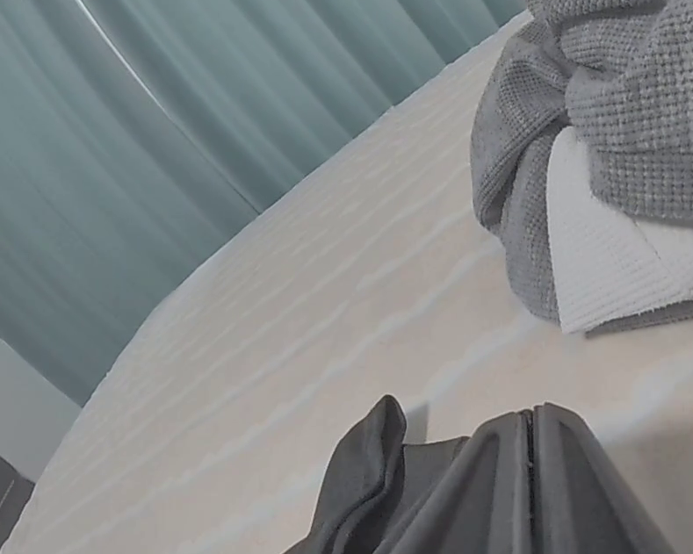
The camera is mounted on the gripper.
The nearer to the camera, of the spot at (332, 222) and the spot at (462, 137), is the spot at (462, 137).
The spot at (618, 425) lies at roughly 13 cm from the camera.
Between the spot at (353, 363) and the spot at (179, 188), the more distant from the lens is the spot at (179, 188).
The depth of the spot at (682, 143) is 9 cm.
